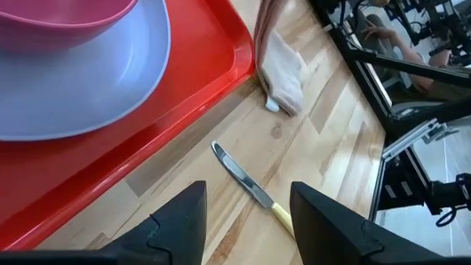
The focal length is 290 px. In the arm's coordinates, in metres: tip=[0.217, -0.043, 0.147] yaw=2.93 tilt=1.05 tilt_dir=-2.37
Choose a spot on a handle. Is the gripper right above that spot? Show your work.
Handle: at (283, 215)
Going straight down, the gripper lands at: (93, 240)
Gap right in the picture: about 0.213 m
Gap up in the picture: about 0.049 m
Picture right, in the arm's axes = (cos(yaw), sin(yaw)) = (cos(2.93), sin(2.93)) = (-0.978, 0.210)
Picture up, in the arm's axes = (-sin(yaw), cos(yaw)) = (-0.210, -0.978)
Move = gap right * picture right + gap up * picture up = 0.213 * (-0.978, 0.210) + 0.049 * (-0.210, -0.978) = (-0.219, -0.003) m
Goal = tip + move = (0.217, -0.043) + (-0.219, -0.003) = (-0.002, -0.046) m
Distance to move = sqrt((-0.219)^2 + (-0.003)^2) = 0.219 m
Lined up (within 0.02 m)? 0.219 >= 0.02, so no
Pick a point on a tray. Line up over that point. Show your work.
Tray: at (18, 187)
Going straight down, the gripper lands at: (93, 240)
Gap right in the picture: about -0.055 m
Gap up in the picture: about 0.028 m
Picture right, in the arm's axes = (cos(yaw), sin(yaw)) = (cos(2.93), sin(2.93)) = (-0.978, 0.210)
Picture up, in the arm's axes = (-sin(yaw), cos(yaw)) = (-0.210, -0.978)
Move = gap right * picture right + gap up * picture up = -0.055 * (-0.978, 0.210) + 0.028 * (-0.210, -0.978) = (0.048, -0.039) m
Goal = tip + move = (0.217, -0.043) + (0.048, -0.039) = (0.265, -0.082) m
Distance to move = sqrt(0.048^2 + (-0.039)^2) = 0.062 m
Lined up before the move (within 0.02 m)? 0.062 >= 0.02, so no
